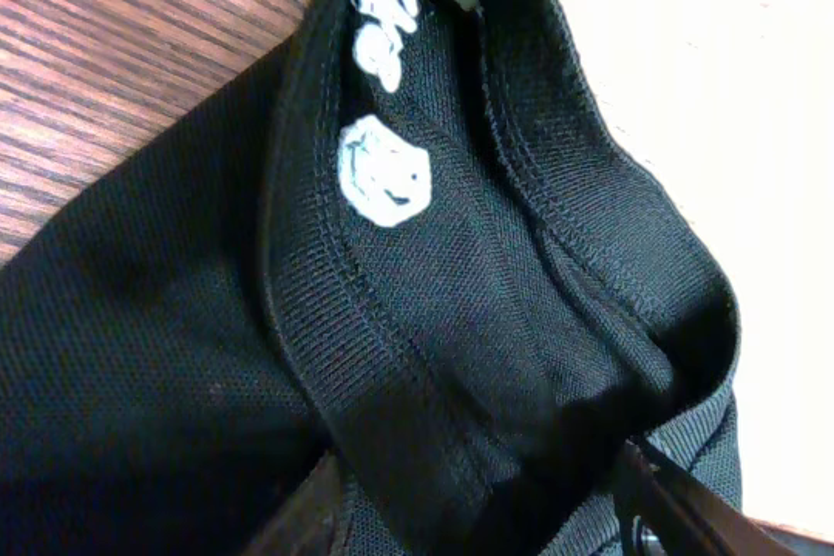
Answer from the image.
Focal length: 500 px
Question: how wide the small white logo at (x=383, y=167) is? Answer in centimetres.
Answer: 1.7

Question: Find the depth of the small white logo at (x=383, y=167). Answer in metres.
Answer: 0.083

